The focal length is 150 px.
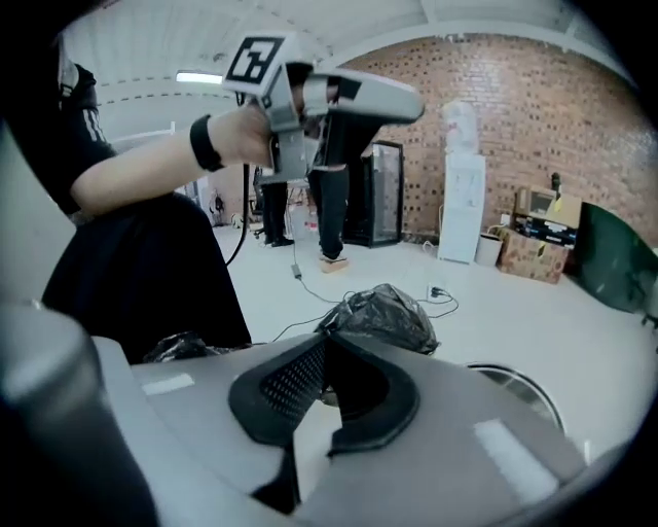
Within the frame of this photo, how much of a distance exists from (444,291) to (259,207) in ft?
8.492

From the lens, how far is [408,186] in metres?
1.501

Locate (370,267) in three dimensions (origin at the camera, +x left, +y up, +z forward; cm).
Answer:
(-31.6, -7.3, 116.8)

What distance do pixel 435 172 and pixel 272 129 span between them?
178.6 centimetres

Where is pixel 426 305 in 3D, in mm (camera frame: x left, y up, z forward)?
(-493, -243, 699)

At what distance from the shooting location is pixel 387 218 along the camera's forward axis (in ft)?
5.116

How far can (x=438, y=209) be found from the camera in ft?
4.562

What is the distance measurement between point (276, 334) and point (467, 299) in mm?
1006

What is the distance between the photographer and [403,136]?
1.317 meters

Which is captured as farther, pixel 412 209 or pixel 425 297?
pixel 412 209

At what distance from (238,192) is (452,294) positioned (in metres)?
5.039

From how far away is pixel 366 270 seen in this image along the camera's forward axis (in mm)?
1122

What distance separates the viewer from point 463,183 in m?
0.882

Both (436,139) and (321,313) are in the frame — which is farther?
(436,139)

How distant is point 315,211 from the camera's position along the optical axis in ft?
6.022

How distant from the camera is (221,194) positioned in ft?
14.607

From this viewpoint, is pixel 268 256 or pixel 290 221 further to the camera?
pixel 290 221
